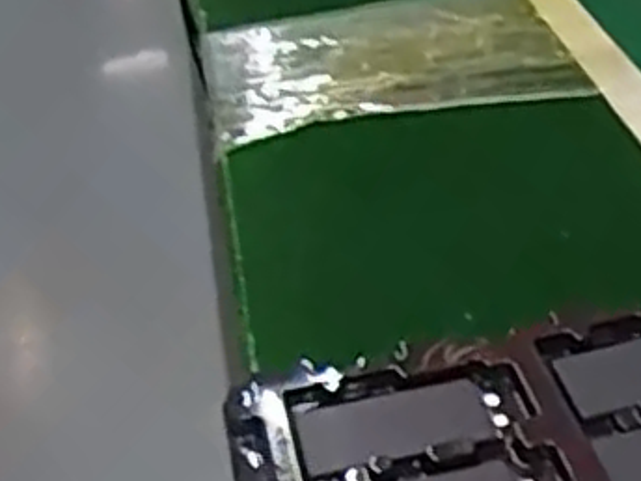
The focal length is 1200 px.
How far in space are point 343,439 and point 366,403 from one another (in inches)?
0.89

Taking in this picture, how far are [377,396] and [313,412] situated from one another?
30 mm

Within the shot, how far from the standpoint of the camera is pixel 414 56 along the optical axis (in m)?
0.995

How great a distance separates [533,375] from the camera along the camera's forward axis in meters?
0.536

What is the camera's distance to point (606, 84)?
3.004ft

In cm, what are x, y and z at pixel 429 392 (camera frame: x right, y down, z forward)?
(4.9, 6.9, 53.9)

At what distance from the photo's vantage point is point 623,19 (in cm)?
121.5

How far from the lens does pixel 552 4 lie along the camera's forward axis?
103.2 cm

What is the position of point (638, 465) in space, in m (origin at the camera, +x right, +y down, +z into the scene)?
(0.130, 0.092, 0.482)

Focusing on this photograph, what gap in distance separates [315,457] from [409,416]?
1.79 inches

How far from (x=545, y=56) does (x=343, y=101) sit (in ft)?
0.556

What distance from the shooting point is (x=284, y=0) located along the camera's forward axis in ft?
4.373

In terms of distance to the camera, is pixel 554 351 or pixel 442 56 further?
pixel 442 56

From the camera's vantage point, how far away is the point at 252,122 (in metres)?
0.953

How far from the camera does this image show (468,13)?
105.0cm

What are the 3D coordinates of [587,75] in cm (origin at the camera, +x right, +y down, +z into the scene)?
(20.8, -12.8, 93.2)

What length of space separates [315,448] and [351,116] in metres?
0.463

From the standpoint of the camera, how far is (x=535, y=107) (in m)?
0.931

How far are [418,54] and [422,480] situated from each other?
563 millimetres
